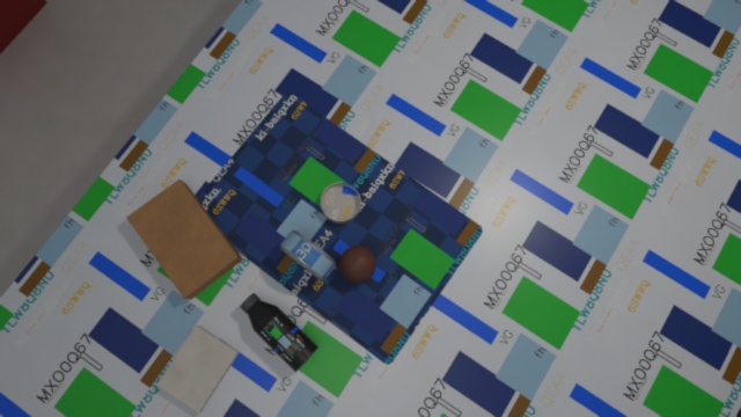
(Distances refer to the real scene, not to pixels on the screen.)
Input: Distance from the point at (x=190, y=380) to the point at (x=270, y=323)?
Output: 149mm
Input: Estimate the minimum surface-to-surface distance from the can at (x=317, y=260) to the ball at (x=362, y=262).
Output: 6mm
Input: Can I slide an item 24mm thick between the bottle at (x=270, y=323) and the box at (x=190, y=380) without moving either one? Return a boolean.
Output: True
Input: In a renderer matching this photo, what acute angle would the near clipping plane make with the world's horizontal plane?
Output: 13°
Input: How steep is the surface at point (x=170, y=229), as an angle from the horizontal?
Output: 0°
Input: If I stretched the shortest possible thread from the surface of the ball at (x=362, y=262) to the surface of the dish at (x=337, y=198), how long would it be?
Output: 45mm
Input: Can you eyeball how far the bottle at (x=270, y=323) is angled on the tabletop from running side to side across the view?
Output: 43°
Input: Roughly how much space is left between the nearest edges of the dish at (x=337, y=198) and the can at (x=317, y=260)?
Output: 50mm
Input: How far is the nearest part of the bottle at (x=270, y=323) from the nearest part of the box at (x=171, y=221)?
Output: 57mm
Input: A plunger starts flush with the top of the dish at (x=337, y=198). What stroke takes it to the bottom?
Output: 15mm
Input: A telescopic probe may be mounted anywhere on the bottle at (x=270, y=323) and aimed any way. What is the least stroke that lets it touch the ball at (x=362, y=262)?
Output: 100mm
